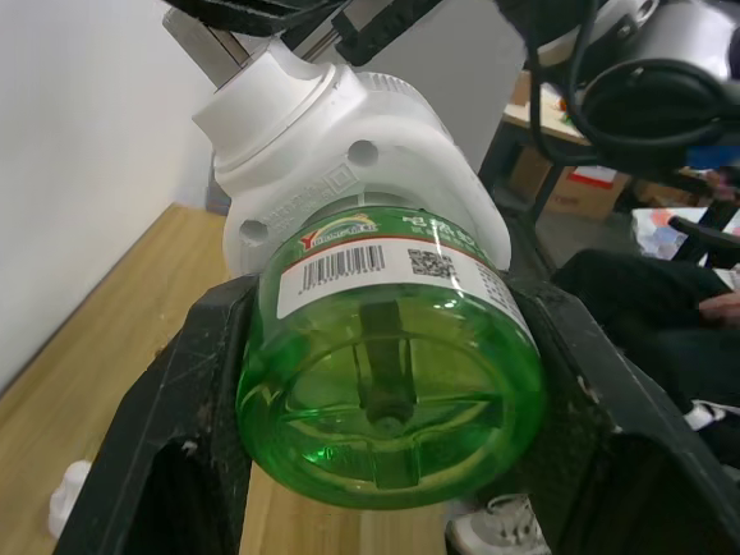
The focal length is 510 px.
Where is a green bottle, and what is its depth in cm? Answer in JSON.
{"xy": [391, 394], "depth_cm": 6.9}
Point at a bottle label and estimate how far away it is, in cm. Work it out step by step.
Location: (372, 247)
Endpoints: (287, 259), (497, 275)
Span in pixels = sqrt((497 - 287)**2 + (275 - 259)**2) = 211 px
Physical span ~ 3.1 cm
Distance = focal length * physical span / span in pixels = 510 * 3.1 / 211 = 7.5 cm
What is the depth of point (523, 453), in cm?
7.2
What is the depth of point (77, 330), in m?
0.43
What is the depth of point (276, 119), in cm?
9.5
